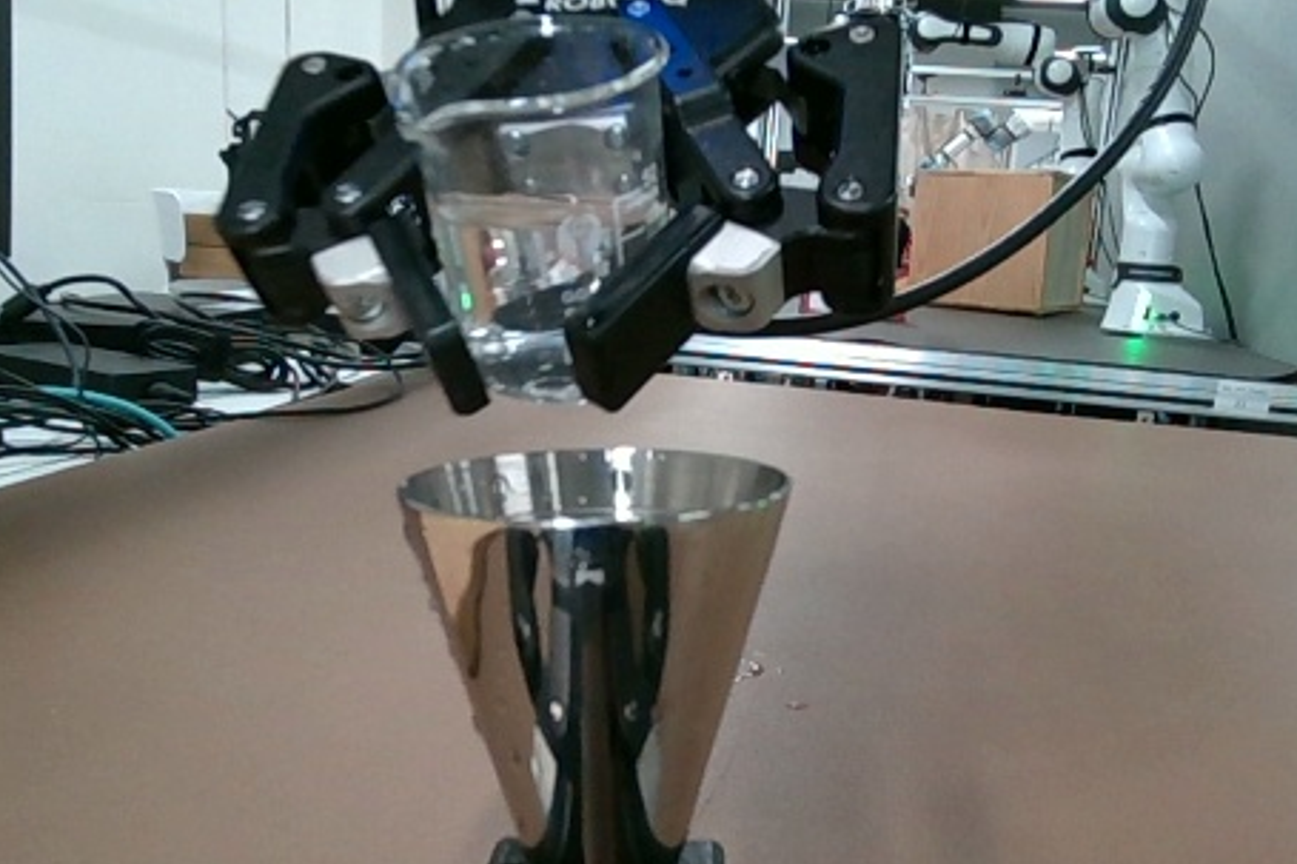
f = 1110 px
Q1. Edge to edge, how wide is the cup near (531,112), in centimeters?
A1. 5.1

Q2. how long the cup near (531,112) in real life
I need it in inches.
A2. 3.0

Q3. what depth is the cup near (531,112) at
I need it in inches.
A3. 8.5

